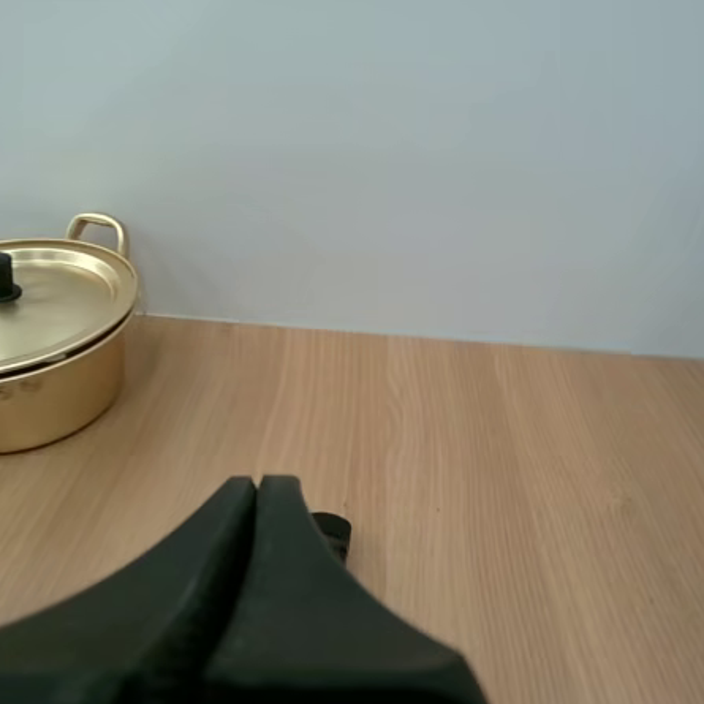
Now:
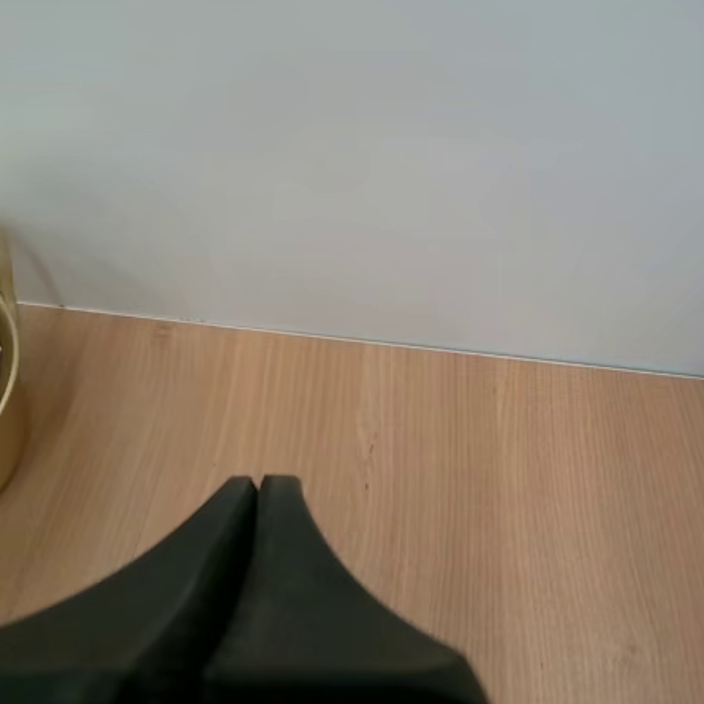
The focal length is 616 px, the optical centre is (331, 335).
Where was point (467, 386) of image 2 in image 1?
[472, 361]
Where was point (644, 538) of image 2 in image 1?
[627, 444]
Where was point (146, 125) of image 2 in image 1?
[252, 139]
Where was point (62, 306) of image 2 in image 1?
[145, 312]
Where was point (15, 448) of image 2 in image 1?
[118, 380]
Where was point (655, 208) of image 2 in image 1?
[589, 194]
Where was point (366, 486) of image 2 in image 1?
[402, 414]
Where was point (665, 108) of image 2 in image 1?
[583, 117]
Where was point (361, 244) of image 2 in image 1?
[391, 236]
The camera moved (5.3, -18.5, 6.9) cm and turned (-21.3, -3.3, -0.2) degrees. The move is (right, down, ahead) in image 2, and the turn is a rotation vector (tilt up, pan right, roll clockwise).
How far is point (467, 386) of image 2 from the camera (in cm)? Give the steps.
In image 1: (472, 361)
Lens distortion: small
With the camera's turn undone = (472, 361) rotated by (21.3, 3.3, 0.2) degrees = (520, 123)
Parallax in y = 123 - 386 = -263 px
Pixels from centre = 123 - 335 = -212 px
Depth = (focal length * move down - pixels from centre * move ahead) / parallax = (616 * (-18.5) - (-212) * 6.9) / (-263) = (-11396 - (-1462.8)) / (-263) = -9933.2 / (-263) = 37.8 cm
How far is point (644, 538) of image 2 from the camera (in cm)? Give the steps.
In image 1: (627, 444)
Lens distortion: small
With the camera's turn undone = (627, 444) rotated by (21.3, 3.3, 0.2) degrees = (673, 213)
Parallax in y = 213 - 538 = -325 px
Pixels from centre = 213 - 335 = -122 px
Depth = (focal length * move down - pixels from centre * move ahead) / parallax = (616 * (-18.5) - (-122) * 6.9) / (-325) = (-11396 - (-841.8)) / (-325) = -10554.2 / (-325) = 32.5 cm
